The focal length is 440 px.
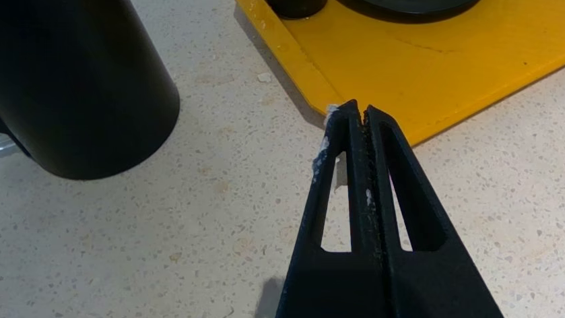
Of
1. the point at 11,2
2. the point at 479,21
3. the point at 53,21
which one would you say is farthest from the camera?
the point at 479,21

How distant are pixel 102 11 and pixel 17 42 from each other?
0.173 feet

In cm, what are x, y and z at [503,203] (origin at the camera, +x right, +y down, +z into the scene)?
(17.4, 3.5, 33.6)

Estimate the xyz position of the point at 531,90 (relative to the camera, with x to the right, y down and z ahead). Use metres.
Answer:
(0.233, -0.064, 0.392)

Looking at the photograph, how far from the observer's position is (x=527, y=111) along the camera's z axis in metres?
0.38

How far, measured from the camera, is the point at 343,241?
32.8cm

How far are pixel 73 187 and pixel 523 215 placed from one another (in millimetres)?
360

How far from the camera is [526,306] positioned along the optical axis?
0.29m

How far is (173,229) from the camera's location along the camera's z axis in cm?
34.9

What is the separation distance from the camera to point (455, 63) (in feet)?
1.36

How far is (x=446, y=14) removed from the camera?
0.45 meters

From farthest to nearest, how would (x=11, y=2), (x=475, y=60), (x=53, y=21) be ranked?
(x=475, y=60) > (x=53, y=21) > (x=11, y=2)

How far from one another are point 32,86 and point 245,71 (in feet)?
0.62

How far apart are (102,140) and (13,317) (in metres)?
0.13

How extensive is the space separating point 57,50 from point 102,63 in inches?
1.25

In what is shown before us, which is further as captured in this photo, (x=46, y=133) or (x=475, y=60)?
(x=475, y=60)

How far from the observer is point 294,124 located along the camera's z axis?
1.289ft

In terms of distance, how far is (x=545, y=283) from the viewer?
301 mm

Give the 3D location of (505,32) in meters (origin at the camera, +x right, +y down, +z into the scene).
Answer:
(0.231, -0.132, 0.432)

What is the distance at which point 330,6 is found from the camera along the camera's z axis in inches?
18.51

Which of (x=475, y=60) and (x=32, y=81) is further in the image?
(x=475, y=60)

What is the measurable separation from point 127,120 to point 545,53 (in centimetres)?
39.3
